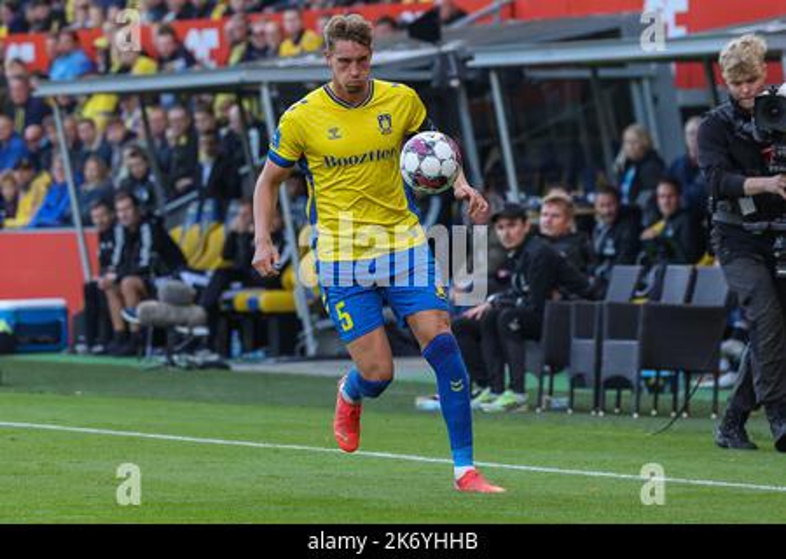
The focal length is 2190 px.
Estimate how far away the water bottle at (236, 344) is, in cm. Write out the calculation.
Opposite edges: (236, 330), (236, 358)
True span: about 31.2 cm
Apparent span = 358 - 330 = 28 px
Depth = focal length * true span / apparent span = 2190 * 31.2 / 28 = 2440.3 cm
